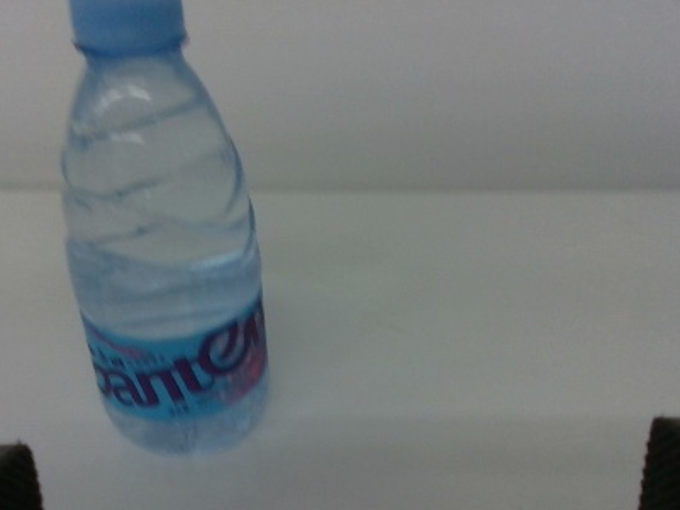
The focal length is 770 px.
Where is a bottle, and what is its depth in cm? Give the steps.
Position in the image: (161, 243)
Edge pixels: (68, 229), (252, 216)
Size in the image = √((252 - 68)² + (229 - 216)²) = 184 px
Actual size ≈ 5.8 cm
Distance = focal length · actual size / size in the image = 770 · 5.8 / 184 = 24.3 cm
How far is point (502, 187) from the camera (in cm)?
52.2
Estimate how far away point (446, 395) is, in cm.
31.9
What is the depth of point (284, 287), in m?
0.39
